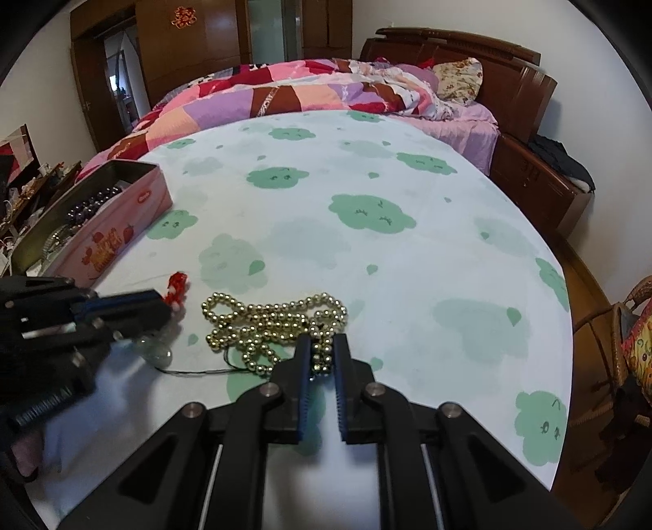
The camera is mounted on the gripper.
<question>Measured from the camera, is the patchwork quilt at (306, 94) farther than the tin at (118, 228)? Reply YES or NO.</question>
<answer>YES</answer>
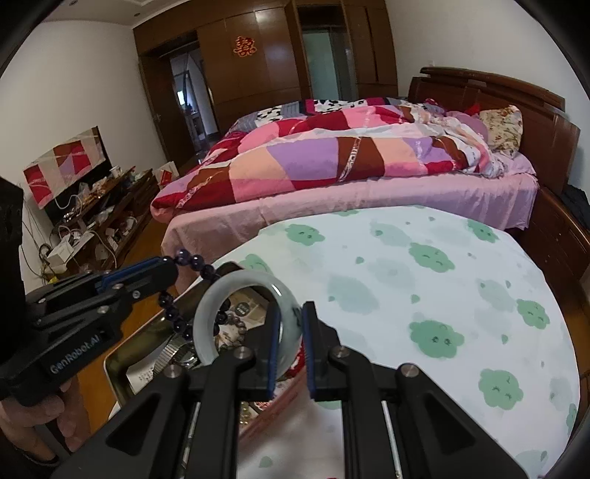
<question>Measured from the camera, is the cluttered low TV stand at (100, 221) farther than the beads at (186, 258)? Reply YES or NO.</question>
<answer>YES</answer>
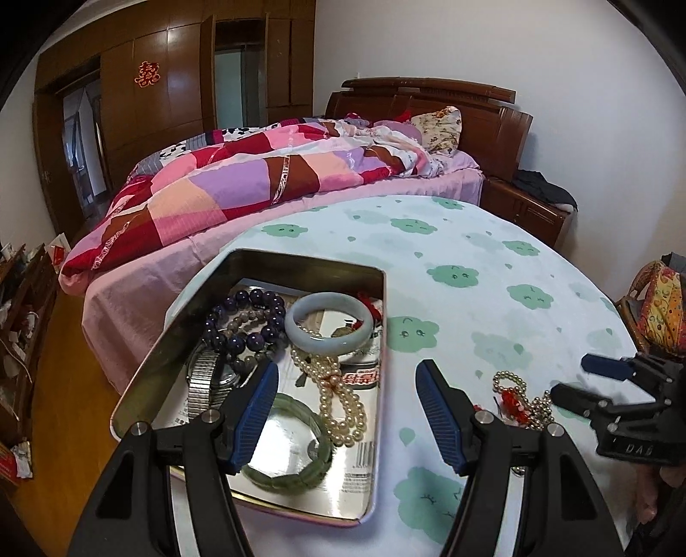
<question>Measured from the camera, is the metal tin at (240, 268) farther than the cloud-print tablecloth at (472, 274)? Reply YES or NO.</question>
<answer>NO</answer>
